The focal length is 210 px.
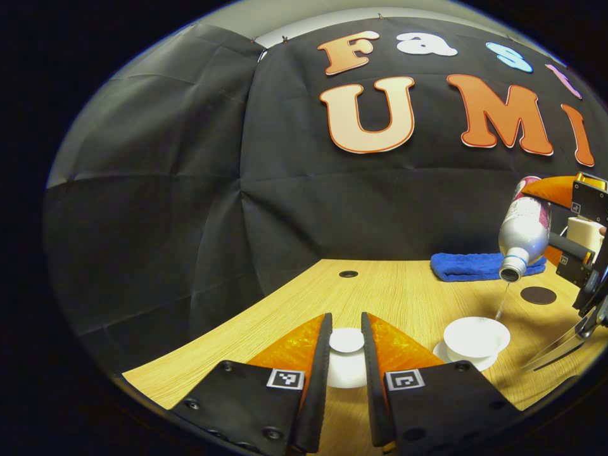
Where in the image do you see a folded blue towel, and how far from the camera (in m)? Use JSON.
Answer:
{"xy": [481, 266], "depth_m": 0.380}

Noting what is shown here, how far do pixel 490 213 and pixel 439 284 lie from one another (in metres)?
0.320

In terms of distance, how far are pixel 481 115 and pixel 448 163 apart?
23.6 centimetres

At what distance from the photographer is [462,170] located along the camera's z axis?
444mm

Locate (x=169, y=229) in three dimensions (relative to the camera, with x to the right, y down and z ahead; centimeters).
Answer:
(-35.3, 0.2, 44.2)

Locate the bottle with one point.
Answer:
(522, 231)

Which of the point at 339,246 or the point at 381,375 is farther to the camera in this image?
the point at 339,246

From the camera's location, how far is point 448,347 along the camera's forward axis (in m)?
0.142

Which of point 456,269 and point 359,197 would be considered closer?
point 456,269

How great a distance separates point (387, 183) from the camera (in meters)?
0.572

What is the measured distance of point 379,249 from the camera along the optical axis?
0.645 metres

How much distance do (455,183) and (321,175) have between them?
1.431 feet

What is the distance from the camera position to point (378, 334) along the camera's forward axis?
0.101 metres

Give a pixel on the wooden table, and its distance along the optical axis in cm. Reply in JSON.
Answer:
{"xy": [380, 291], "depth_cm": 42.8}

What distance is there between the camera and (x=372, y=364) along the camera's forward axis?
71 millimetres

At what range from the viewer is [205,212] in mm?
561

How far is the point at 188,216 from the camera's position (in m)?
0.501

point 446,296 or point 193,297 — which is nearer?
point 446,296

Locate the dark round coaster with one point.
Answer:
(538,294)

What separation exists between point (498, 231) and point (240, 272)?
0.895 m

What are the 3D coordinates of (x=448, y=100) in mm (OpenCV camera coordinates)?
(419, -471, 390)

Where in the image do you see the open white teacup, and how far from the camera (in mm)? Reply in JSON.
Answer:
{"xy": [475, 335], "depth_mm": 138}

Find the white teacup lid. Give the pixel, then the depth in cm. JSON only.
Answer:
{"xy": [346, 362], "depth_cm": 8.5}
